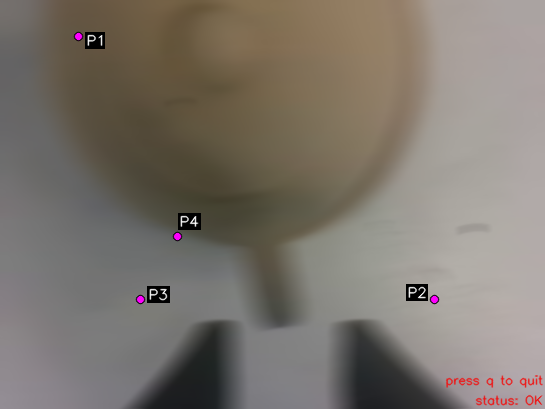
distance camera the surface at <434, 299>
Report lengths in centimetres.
About 18.9 centimeters
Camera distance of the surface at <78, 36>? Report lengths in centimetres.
About 16.5 centimeters
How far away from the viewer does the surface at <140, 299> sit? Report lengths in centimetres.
About 19.2 centimeters
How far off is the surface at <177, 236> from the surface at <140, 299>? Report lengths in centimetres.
About 2.9 centimeters
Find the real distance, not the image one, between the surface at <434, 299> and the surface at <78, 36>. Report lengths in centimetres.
About 15.1 centimeters
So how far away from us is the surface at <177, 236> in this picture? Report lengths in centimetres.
About 18.6 centimeters
